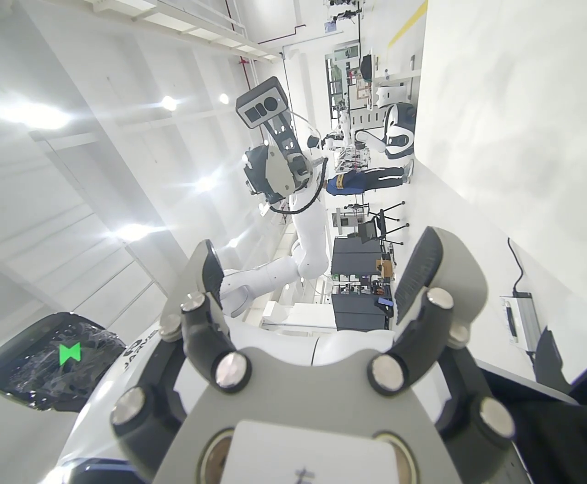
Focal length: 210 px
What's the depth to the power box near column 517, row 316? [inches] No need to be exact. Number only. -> 39
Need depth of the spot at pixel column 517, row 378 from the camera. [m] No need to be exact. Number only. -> 0.39
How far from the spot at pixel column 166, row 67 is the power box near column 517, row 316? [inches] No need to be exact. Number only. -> 274
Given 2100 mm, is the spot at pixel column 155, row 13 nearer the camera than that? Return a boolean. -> False
